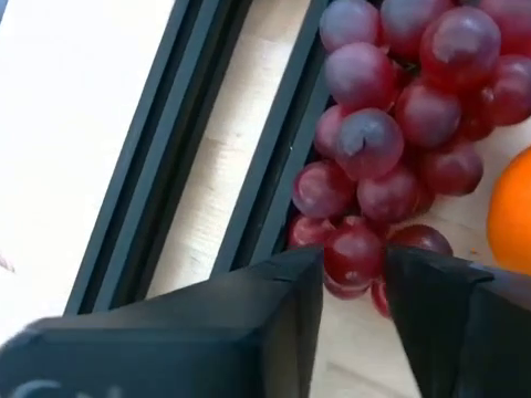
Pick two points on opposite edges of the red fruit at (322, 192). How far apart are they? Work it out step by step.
Actual span ≈ 1.8 cm
Opposite edges: (301, 171), (343, 213)
Span in pixels = √((343 − 301)² + (213 − 171)²) = 59 px
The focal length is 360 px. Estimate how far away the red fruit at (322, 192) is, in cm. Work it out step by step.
Depth = focal length × actual span ÷ span in pixels = 360 × 1.8 ÷ 59 = 11.0 cm
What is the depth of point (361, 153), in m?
0.09
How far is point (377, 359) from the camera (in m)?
0.12
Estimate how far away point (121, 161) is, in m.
0.13
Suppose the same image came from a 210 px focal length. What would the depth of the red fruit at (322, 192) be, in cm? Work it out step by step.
Depth = focal length × actual span ÷ span in pixels = 210 × 1.8 ÷ 59 = 6.4 cm
